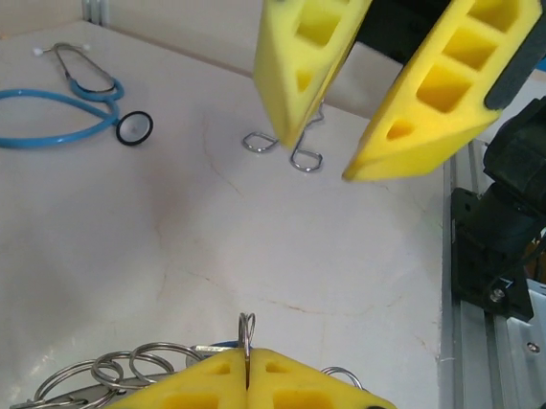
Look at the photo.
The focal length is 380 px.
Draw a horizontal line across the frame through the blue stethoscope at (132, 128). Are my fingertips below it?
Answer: yes
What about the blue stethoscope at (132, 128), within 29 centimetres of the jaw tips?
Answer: no
